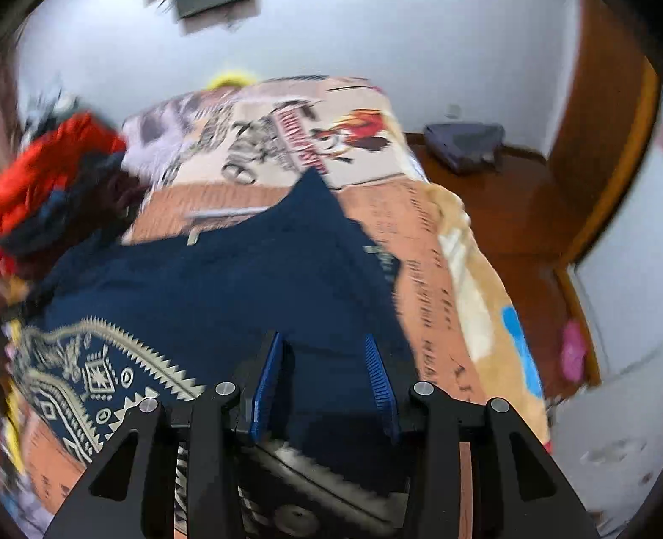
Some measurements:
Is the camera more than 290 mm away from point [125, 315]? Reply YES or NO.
NO
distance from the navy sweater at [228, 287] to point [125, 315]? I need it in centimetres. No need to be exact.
About 8 cm, straight-line.
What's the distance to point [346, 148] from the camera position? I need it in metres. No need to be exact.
Approximately 0.45 m.
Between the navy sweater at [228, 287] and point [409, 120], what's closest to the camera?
Looks like the navy sweater at [228, 287].
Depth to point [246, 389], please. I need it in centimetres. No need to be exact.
7 cm, roughly.
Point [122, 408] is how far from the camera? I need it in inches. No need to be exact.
About 4 in.
